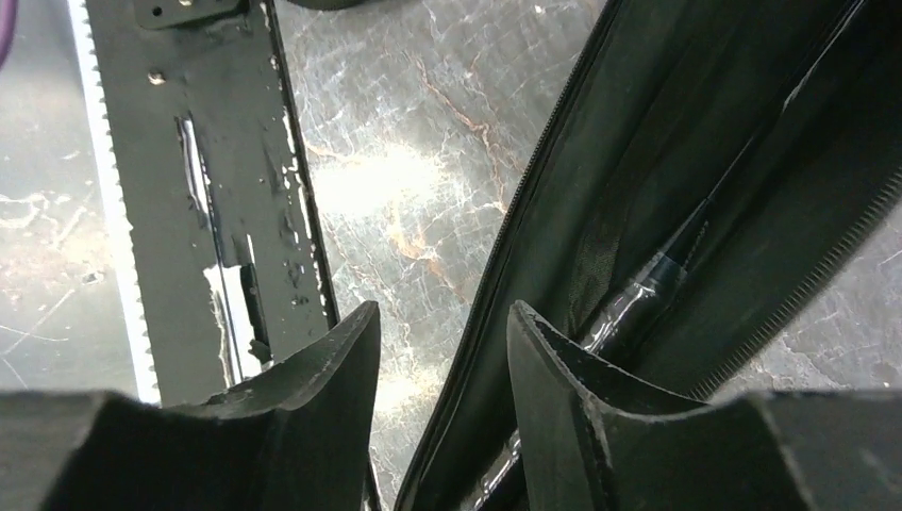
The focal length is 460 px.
1. What's the sideways correction so the jaws line up with the bag @ x=728, y=114 (millimeters)?
Close to 144 mm to the right.
2. From the tips of the fingers, how far forward along the approach axis is the bag @ x=728, y=114 (millimeters)?
122 mm along the approach axis.
